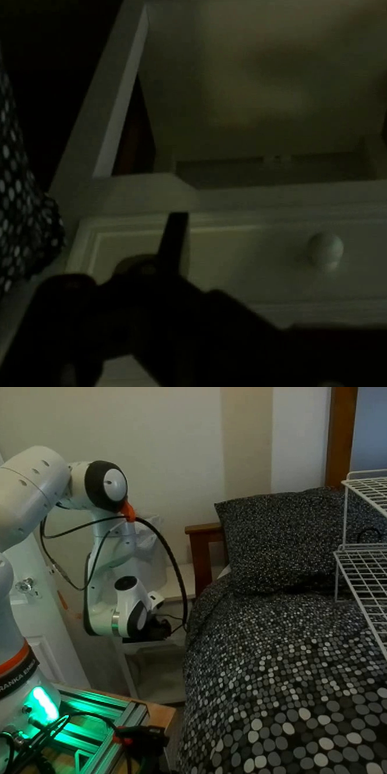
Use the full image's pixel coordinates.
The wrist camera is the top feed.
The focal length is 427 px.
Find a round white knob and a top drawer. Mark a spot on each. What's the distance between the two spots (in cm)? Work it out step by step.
Round white knob: at (325, 251), depth ≈ 22.6 cm
Top drawer: at (248, 273), depth ≈ 23.8 cm
Difference in the image plane ≈ 4.3 cm
Depth difference = 23.8 - 22.6 = 1.2 cm
Straight-line distance = sqrt(difference in the image plane^2 + depth difference^2) = sqrt(4.3^2 + 1.2^2) = 4.5 cm
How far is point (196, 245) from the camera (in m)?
0.26
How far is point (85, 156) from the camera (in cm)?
31.1
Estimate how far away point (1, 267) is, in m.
0.18
